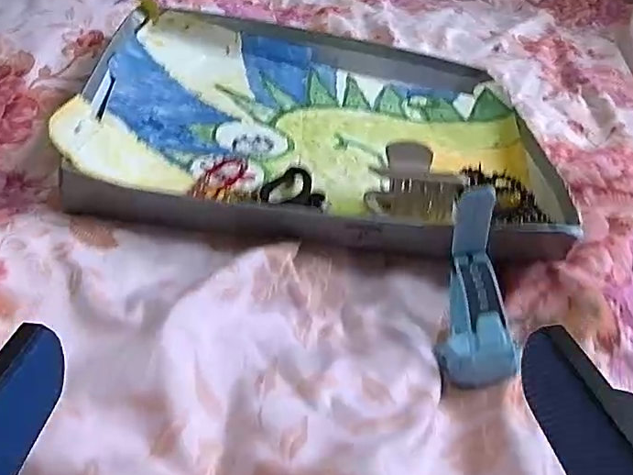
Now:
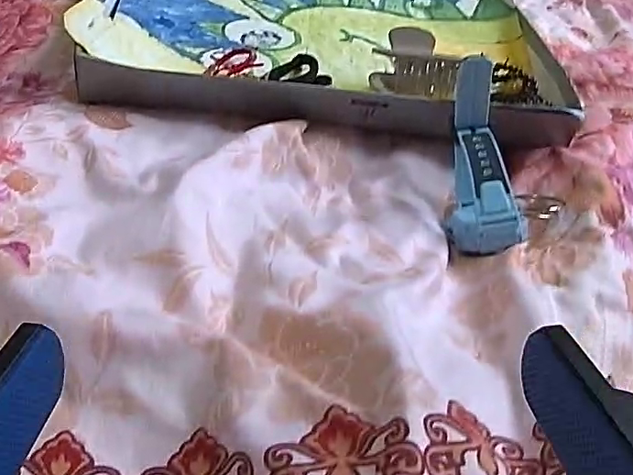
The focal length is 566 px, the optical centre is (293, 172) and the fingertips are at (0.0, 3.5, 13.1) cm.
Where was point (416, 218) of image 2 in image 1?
[410, 348]
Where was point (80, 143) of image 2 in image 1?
[64, 262]
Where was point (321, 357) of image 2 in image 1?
out of view
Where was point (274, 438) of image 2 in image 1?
out of view
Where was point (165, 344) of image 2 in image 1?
out of view
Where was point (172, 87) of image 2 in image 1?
[161, 206]
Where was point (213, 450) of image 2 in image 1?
out of view
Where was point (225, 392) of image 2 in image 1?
out of view
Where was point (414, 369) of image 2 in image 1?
out of view
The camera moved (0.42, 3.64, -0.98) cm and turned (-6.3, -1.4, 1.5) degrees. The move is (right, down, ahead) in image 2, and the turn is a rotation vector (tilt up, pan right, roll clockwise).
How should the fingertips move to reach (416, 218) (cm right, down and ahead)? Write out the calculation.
In image 1: (410, 348)
Lens distortion: too large to triangulate
Depth by eye ≈ 31.0 cm
Right of the camera ≈ 6.9 cm
Down from the camera ≈ 2.6 cm
From the fingertips = (right, down, depth) − fingertips = (6.9, 2.6, 31.0) − (0.0, 3.5, 13.1) = (6.9, -0.9, 17.9) cm
Between the fingers? no
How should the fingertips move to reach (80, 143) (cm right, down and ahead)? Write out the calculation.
In image 1: (64, 262)
Lens distortion: too large to triangulate
Depth by eye ≈ 30.0 cm
Right of the camera ≈ -11.9 cm
Down from the camera ≈ -1.6 cm
From the fingertips = (right, down, depth) − fingertips = (-11.9, -1.6, 30.0) − (0.0, 3.5, 13.1) = (-11.9, -5.1, 16.9) cm
Between the fingers? no
